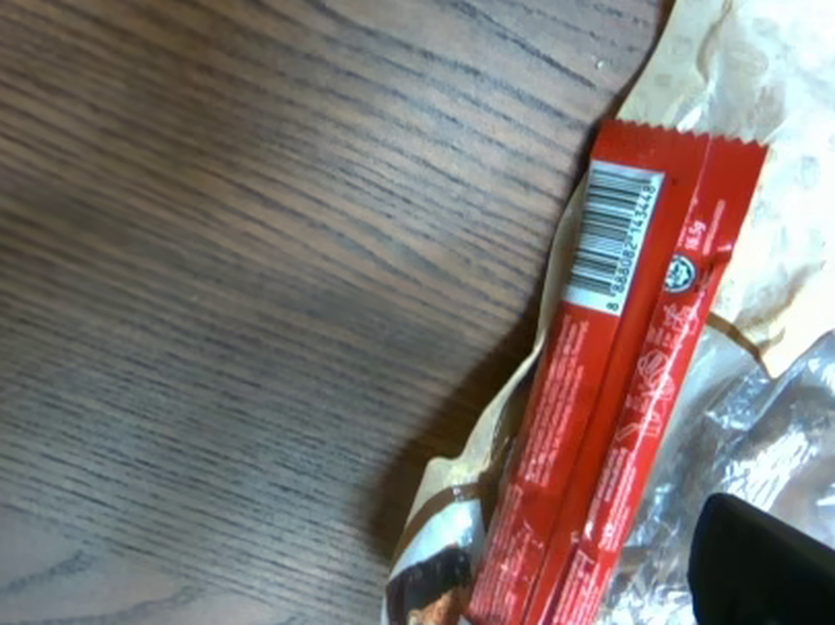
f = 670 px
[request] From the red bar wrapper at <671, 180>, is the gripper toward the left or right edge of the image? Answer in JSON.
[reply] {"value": "left"}
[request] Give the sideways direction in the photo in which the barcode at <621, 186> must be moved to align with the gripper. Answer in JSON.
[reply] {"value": "left"}
